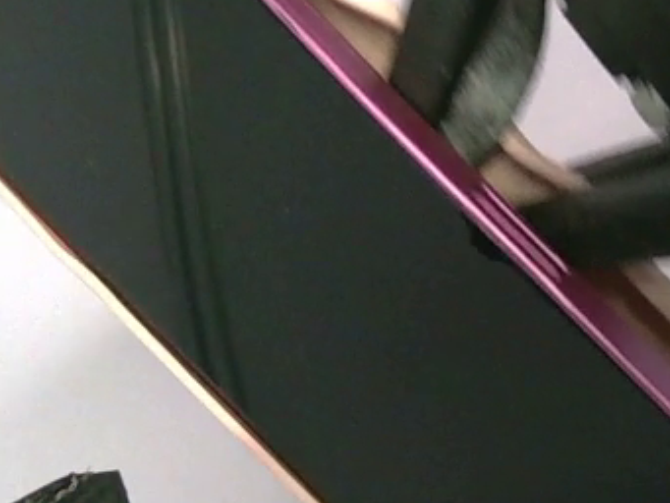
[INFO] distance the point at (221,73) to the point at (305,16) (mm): 17
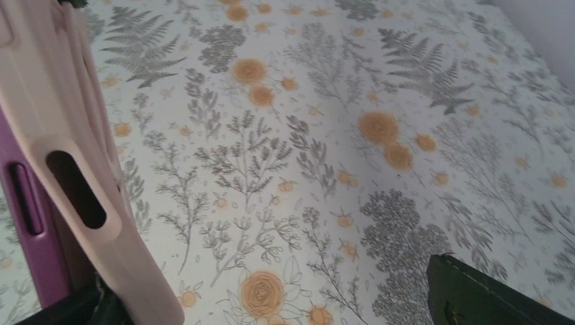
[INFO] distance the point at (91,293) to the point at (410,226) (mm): 293
